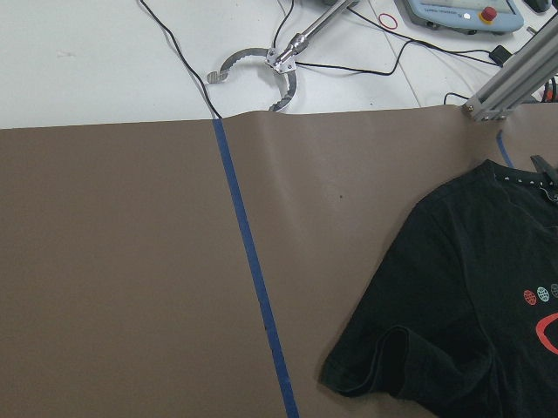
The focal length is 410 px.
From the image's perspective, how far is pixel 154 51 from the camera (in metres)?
0.61

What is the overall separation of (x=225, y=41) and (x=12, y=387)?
55.4cm

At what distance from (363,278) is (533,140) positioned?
38.7cm

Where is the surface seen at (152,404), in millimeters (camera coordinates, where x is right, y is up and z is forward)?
(-101, -154, 322)

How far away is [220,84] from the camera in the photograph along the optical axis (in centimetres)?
61.7

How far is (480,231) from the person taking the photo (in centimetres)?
49.4

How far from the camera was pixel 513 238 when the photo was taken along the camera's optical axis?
50.3 centimetres

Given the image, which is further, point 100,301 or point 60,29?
point 60,29

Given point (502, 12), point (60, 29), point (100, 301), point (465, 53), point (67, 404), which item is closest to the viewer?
point (67, 404)

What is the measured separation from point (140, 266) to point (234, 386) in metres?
0.13

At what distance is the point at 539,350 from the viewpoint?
43.6 cm

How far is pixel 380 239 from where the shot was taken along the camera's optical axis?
45.3 cm

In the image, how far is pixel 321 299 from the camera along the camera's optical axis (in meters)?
0.40

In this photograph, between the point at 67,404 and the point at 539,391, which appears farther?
the point at 539,391

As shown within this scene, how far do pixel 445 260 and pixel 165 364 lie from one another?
314 millimetres

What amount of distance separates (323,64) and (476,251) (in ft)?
1.34

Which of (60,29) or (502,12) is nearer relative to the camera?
(60,29)

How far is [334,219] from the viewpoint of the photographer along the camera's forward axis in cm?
44.6

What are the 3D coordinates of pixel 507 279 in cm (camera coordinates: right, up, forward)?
(26.6, -7.9, 47.1)

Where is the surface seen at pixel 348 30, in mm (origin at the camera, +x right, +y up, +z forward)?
(129, 339, 761)

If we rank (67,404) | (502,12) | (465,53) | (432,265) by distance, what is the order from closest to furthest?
(67,404) < (432,265) < (465,53) < (502,12)

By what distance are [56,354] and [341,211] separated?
0.30 metres

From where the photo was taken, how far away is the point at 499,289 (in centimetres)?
45.9
